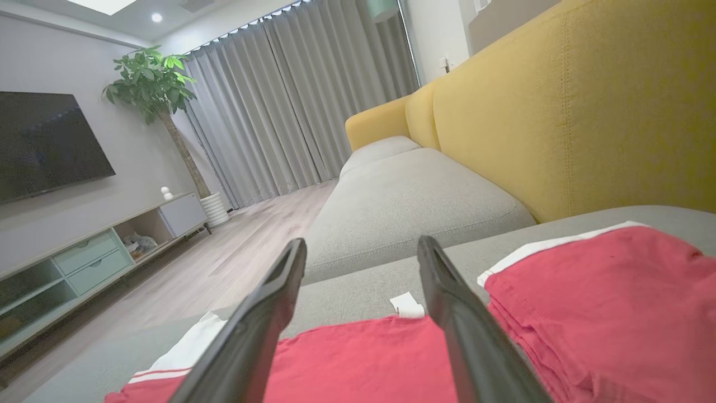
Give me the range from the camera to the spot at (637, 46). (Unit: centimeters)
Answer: 38.4
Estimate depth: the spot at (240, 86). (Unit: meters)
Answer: 3.425
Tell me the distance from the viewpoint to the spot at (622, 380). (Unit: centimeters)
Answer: 15.1
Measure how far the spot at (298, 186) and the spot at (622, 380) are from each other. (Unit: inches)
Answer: 150.9
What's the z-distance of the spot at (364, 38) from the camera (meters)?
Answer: 3.165
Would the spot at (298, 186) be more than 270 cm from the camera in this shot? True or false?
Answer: True
